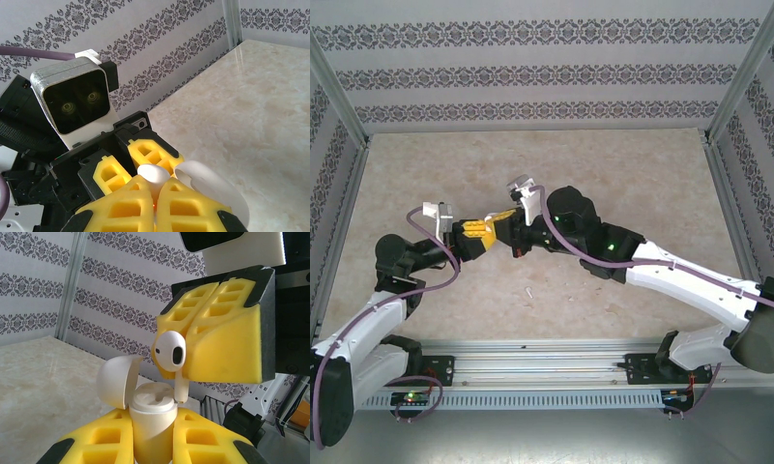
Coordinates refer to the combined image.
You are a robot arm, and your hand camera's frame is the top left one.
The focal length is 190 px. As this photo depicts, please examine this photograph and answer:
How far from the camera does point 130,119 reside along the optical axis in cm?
18.4

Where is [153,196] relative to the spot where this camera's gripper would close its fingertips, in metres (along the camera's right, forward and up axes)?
(-0.001, -0.008, 0.000)

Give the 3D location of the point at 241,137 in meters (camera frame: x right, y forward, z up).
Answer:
(0.205, 0.449, -0.045)

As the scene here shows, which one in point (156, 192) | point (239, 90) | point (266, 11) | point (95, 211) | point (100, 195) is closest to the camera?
point (95, 211)

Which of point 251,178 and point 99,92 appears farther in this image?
point 251,178

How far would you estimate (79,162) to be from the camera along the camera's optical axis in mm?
141

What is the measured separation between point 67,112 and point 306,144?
445mm

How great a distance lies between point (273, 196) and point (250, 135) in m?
0.14

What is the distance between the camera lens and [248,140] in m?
0.44

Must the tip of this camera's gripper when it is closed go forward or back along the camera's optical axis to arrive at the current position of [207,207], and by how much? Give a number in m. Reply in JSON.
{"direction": "back", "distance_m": 0.028}

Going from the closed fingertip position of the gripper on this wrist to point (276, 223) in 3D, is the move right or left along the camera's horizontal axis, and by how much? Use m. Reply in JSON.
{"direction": "right", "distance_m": 0.201}

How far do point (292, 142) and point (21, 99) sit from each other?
1.548 ft

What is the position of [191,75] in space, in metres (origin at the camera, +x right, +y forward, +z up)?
(0.146, 0.764, 0.170)

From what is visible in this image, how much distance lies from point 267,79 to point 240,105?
117 millimetres

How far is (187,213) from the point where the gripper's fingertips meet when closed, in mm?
24

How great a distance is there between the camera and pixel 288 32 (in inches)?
23.02

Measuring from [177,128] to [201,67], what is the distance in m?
0.34

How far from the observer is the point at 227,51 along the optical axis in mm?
795

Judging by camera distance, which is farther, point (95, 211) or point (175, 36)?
point (175, 36)

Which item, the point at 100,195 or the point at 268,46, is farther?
the point at 268,46

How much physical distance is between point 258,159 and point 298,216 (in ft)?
0.38

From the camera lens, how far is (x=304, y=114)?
1.384ft

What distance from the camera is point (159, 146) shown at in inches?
5.63

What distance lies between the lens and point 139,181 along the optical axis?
8.6 centimetres

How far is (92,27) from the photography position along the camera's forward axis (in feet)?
1.71

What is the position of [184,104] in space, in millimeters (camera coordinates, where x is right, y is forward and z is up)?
(93, 610, 43)

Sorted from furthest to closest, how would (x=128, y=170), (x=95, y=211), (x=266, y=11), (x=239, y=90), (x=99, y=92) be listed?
1. (x=266, y=11)
2. (x=239, y=90)
3. (x=128, y=170)
4. (x=99, y=92)
5. (x=95, y=211)
